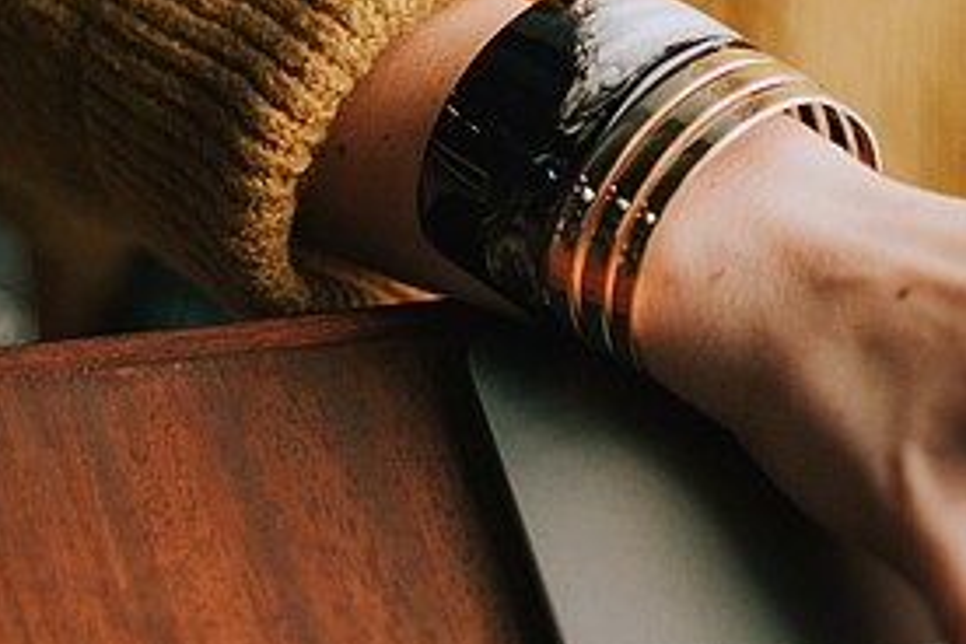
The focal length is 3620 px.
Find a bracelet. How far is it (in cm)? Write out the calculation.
Location: (596, 145)
Endpoints: (442, 253), (743, 43)
Size in pixels = √((743 − 442)² + (253 − 43)²) = 367 px
Real size ≈ 7.0 cm
Distance = focal length × real size ÷ size in pixels = 3620 × 7.0 ÷ 367 = 69.0 cm
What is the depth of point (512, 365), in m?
0.676
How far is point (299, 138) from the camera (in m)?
0.706
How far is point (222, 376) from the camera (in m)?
0.664
